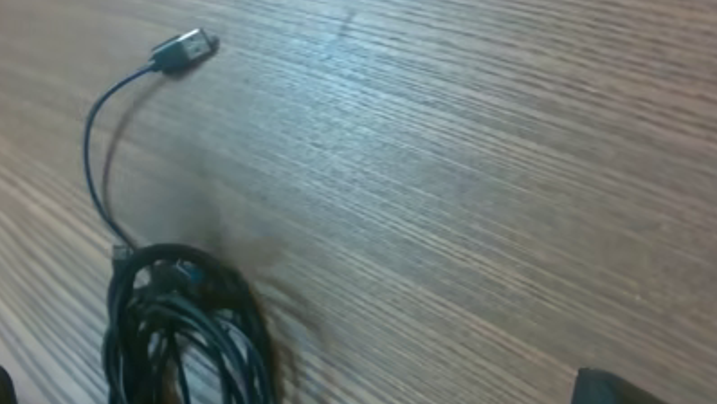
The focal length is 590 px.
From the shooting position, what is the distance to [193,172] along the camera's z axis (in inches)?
11.11

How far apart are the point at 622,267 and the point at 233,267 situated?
15.8cm

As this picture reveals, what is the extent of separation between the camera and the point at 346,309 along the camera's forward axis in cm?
23.9

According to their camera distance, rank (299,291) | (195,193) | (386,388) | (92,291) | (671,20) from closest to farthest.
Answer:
1. (671,20)
2. (386,388)
3. (299,291)
4. (195,193)
5. (92,291)

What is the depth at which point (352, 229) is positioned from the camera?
24.1 cm

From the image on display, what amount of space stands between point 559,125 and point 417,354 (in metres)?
0.097

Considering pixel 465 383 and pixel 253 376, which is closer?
pixel 465 383

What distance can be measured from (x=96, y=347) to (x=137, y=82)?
5.70 inches

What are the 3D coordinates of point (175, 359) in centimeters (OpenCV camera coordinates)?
(-8.6, 7.4, 27.0)

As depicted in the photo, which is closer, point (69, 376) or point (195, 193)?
point (195, 193)

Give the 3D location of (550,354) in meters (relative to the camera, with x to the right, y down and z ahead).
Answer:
(0.064, 0.051, 0.204)

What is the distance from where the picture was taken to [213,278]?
0.845ft

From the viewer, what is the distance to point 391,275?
23.1 centimetres

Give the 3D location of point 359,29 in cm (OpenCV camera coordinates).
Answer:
(0.0, -7.3, 24.7)

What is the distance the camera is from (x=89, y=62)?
326mm

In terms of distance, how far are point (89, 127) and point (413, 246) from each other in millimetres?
206

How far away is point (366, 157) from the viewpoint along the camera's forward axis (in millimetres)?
240

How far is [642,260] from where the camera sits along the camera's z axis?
0.194 metres

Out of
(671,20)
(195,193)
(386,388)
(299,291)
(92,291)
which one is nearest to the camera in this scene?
(671,20)

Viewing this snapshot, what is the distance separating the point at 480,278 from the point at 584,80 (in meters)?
0.077

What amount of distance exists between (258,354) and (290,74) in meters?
0.123

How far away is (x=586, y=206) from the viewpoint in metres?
0.203

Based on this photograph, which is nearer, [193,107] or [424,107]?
[424,107]
